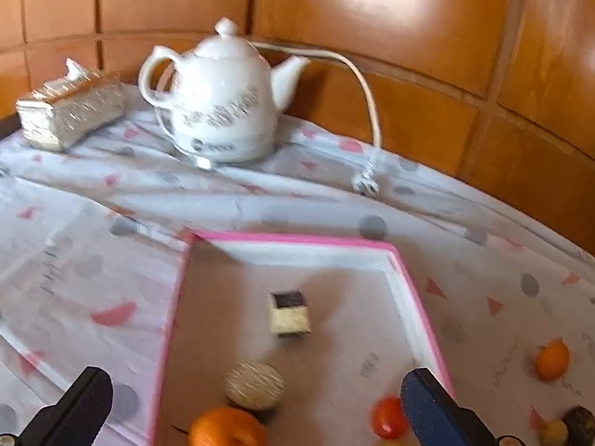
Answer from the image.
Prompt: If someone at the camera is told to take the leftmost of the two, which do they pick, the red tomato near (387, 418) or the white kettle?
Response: the white kettle

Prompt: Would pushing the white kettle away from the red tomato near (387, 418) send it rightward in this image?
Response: no

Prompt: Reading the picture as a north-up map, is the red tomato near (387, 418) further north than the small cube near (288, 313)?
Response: no

